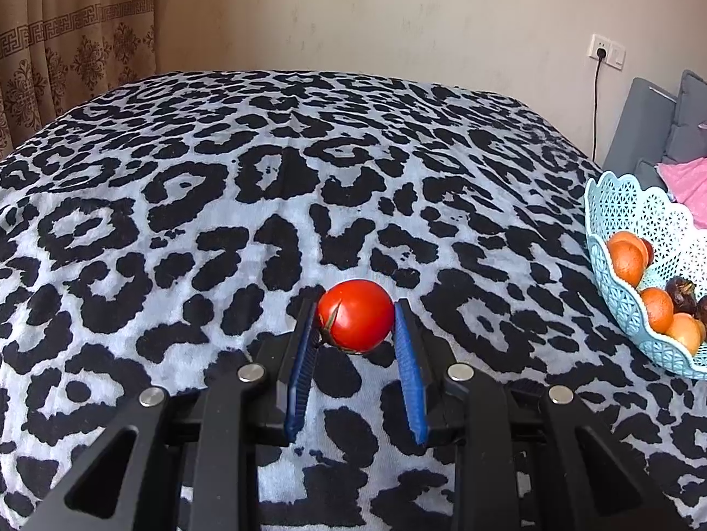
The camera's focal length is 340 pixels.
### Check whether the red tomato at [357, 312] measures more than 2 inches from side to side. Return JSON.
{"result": false}

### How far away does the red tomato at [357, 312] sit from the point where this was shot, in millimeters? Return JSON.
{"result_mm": 109}

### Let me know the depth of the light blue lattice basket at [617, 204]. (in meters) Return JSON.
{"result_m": 0.241}

